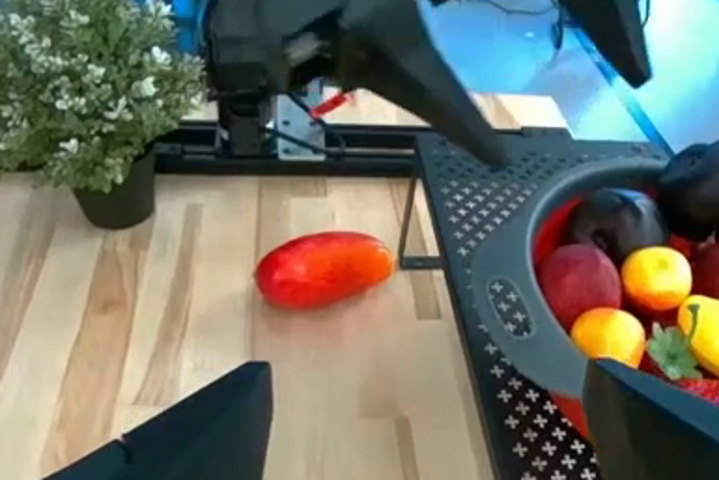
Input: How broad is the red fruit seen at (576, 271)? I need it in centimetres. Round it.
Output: 3 cm
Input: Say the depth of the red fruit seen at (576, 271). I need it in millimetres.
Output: 279 mm
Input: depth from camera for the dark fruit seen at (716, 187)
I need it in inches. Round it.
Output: 12 in
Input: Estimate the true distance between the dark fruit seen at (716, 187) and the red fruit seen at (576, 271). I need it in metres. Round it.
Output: 0.10 m
